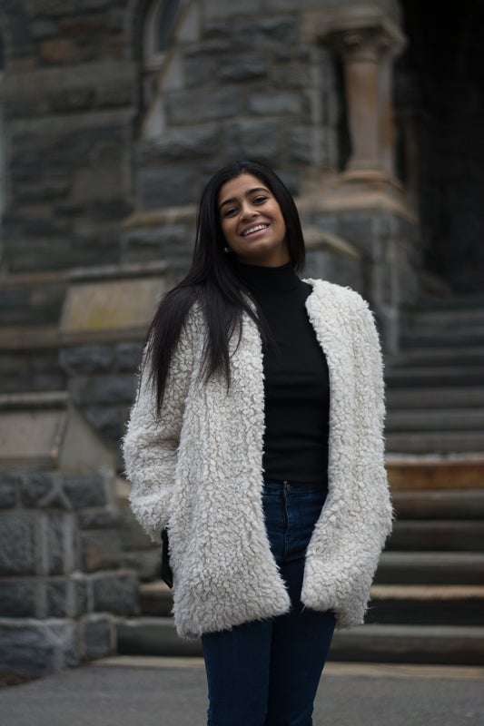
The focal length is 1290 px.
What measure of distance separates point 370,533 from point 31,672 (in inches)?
127

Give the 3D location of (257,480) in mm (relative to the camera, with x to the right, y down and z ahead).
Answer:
(34, 256, 2814)

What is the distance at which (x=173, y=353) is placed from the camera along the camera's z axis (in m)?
2.95

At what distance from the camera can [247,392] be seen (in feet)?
9.39

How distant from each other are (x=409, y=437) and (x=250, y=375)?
4643 millimetres

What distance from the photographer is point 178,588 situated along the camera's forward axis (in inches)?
114

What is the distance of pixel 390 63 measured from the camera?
9555 millimetres

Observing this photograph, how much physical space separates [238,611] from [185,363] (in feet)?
1.87

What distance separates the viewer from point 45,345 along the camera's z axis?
9.02 m

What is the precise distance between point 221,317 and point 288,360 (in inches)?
7.3

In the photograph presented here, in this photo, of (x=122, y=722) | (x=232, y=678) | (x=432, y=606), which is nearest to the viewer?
(x=232, y=678)

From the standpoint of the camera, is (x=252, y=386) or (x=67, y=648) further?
(x=67, y=648)

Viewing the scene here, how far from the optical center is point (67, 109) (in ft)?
40.8

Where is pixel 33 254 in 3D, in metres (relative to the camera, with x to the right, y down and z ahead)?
(-2.03, -1.06, 12.59)

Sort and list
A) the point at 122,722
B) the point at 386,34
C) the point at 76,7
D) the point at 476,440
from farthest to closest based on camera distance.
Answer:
1. the point at 76,7
2. the point at 386,34
3. the point at 476,440
4. the point at 122,722

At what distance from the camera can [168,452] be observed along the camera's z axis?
118 inches

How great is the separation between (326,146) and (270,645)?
6694mm

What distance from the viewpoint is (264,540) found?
2.80 m

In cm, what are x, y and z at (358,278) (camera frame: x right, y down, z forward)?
(80, -59, 894)

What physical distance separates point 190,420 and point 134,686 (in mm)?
2724

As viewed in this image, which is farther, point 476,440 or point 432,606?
point 476,440

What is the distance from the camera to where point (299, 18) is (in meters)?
9.18

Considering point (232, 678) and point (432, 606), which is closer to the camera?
point (232, 678)
